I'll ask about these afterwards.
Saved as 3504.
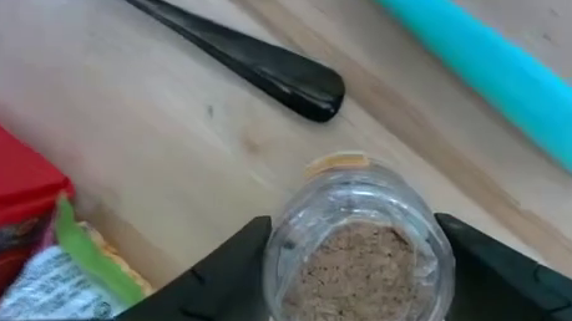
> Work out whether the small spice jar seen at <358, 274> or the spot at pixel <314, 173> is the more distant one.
Between the small spice jar seen at <358, 274> and the spot at pixel <314, 173>, the object deeper in the scene is the spot at pixel <314, 173>.
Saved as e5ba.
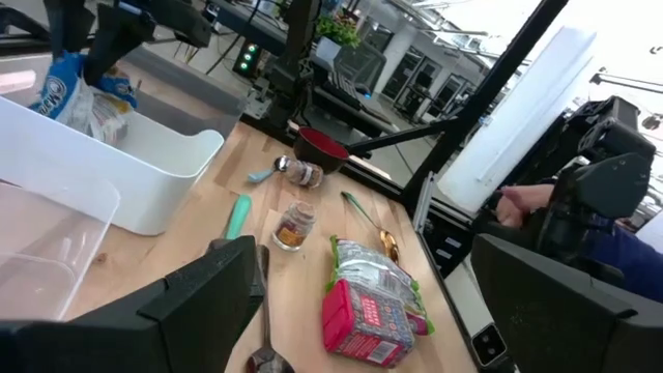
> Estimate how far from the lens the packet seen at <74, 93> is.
Along the camera's viewing axis, the packet seen at <74, 93> is 313 millimetres out.
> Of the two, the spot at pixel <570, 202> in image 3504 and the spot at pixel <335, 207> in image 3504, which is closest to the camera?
Checking the spot at pixel <570, 202> in image 3504 against the spot at pixel <335, 207> in image 3504, the one with less depth is the spot at pixel <335, 207> in image 3504.
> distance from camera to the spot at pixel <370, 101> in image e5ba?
From the lens, the spot at pixel <370, 101> in image e5ba is about 1540 millimetres away.
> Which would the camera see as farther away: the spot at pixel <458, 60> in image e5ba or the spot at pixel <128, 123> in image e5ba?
For the spot at pixel <458, 60> in image e5ba versus the spot at pixel <128, 123> in image e5ba, the deeper object is the spot at pixel <458, 60> in image e5ba.
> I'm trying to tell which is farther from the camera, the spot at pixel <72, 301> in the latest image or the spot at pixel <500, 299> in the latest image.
Of the spot at pixel <72, 301> in the latest image and the spot at pixel <500, 299> in the latest image, the more remote from the camera is the spot at pixel <72, 301> in the latest image.
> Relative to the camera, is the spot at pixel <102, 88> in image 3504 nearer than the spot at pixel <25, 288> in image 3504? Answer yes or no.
No
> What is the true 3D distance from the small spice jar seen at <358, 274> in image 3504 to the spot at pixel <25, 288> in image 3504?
The distance separating the small spice jar seen at <358, 274> in image 3504 and the spot at pixel <25, 288> in image 3504 is roughly 100 millimetres.
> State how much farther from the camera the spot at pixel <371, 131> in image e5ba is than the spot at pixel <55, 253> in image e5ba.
The depth of the spot at pixel <371, 131> in image e5ba exceeds that of the spot at pixel <55, 253> in image e5ba by 1000 millimetres.
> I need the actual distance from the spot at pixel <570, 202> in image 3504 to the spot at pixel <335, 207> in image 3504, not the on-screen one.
Measured point to point, the spot at pixel <570, 202> in image 3504 and the spot at pixel <335, 207> in image 3504 are 101 millimetres apart.
